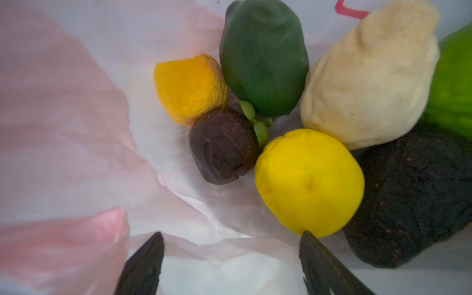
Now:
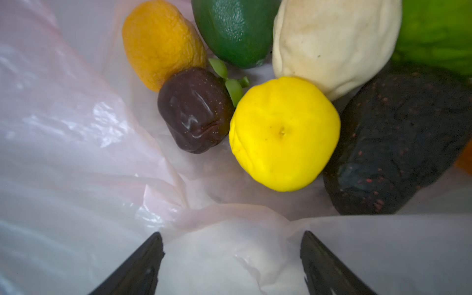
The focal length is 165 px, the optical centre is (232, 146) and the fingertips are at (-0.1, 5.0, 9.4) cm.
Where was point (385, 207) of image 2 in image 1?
[401, 258]
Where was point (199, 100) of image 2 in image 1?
[231, 145]
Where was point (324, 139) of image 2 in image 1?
[351, 197]
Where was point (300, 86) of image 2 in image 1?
[329, 143]
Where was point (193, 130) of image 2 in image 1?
[222, 169]
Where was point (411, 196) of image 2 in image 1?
[424, 250]
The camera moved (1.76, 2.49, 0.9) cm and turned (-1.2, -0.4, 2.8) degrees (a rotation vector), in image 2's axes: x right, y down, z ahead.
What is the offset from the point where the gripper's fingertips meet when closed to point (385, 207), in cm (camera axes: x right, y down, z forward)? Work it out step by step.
Same point in image 1: (401, 258)
Lens distortion: small, but non-square pixels can throw off triangulation
Depth by eye ~ 8.4 cm
Right of the camera ~ 7.8 cm
Down from the camera ~ 2.9 cm
Offset = (right, down, depth) - fingertips = (7.8, 2.9, 8.4) - (-0.1, 5.0, 9.4) = (7.9, -2.1, -1.0) cm
Would the fingertips close on that exact spot? no
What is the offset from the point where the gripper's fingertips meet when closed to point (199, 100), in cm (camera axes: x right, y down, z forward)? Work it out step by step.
Same point in image 1: (231, 145)
Lens distortion: small, but non-square pixels can throw off triangulation
Depth by eye ~ 10.8 cm
Right of the camera ~ -2.1 cm
Down from the camera ~ -2.8 cm
Offset = (right, down, depth) - fingertips = (-2.1, -2.8, 10.8) - (-0.1, 5.0, 9.4) = (-2.0, -7.8, 1.4) cm
Would the fingertips close on that exact spot? no
